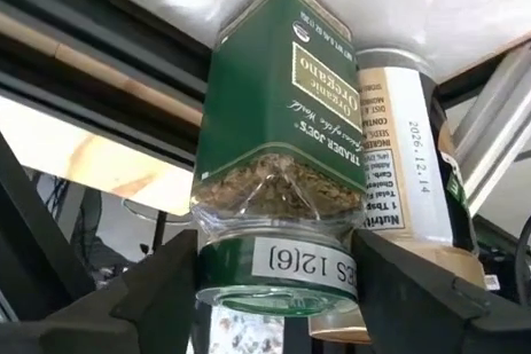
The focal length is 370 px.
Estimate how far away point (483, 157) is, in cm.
15.3
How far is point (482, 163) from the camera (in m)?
0.153
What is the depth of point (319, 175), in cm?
10.5
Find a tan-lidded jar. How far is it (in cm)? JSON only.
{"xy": [405, 152], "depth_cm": 12.2}
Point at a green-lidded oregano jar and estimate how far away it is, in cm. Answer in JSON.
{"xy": [272, 119], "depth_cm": 10.3}
